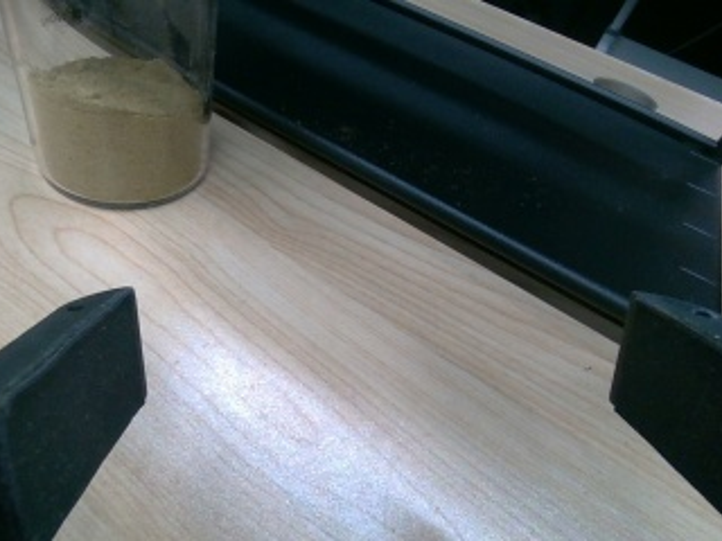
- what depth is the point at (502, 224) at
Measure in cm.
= 13.5
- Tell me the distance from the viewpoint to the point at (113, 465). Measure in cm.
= 7.4
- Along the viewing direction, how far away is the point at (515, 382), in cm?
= 10.8
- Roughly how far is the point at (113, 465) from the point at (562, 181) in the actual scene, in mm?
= 147
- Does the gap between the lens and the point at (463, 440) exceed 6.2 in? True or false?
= false
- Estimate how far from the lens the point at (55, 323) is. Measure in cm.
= 4.9
